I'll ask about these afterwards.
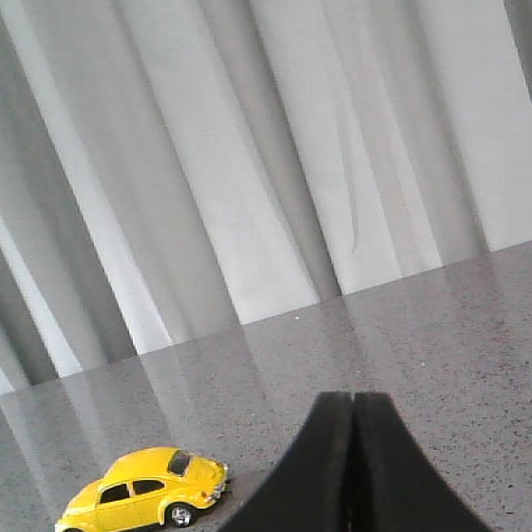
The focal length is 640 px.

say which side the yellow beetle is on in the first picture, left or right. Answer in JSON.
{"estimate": "left"}
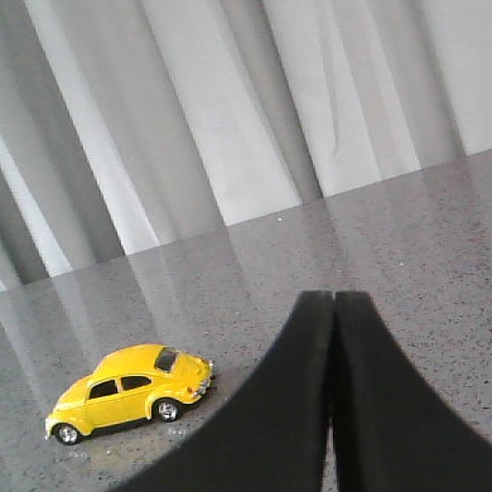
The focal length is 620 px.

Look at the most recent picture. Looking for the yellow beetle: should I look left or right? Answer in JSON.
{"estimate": "left"}
